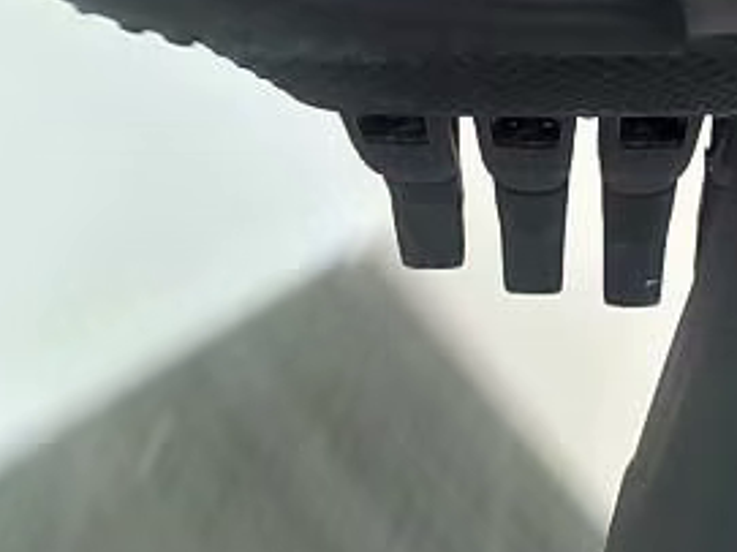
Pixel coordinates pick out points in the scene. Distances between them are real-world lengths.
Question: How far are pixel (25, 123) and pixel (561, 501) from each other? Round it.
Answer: Approx. 46 cm.

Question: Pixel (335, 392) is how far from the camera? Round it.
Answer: Approx. 73 cm.

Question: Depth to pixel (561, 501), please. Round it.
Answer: Approx. 67 cm.

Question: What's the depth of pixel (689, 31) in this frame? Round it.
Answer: Approx. 6 cm.

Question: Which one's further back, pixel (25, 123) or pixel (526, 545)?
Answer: Pixel (526, 545).

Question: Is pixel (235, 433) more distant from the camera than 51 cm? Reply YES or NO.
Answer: YES.

